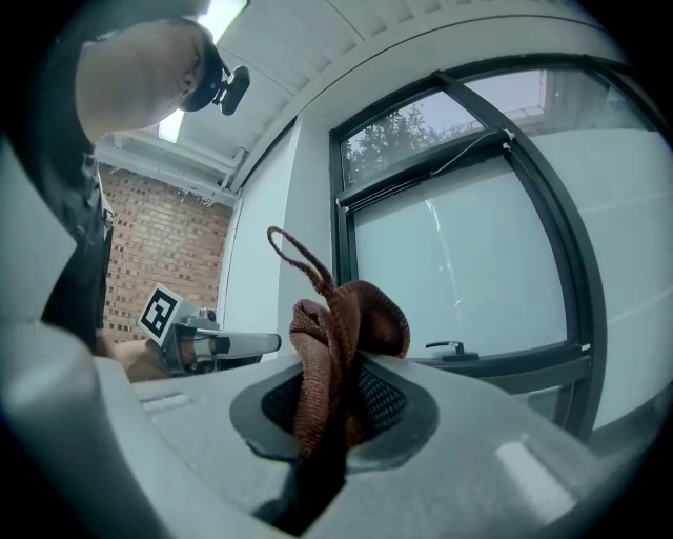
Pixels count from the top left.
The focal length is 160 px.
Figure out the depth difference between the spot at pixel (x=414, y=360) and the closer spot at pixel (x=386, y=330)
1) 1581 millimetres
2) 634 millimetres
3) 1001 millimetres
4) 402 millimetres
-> 4
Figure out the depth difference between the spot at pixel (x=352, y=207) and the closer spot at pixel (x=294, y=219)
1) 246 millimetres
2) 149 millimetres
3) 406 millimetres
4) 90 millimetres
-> 2
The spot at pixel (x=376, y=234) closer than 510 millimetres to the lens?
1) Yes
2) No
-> 2
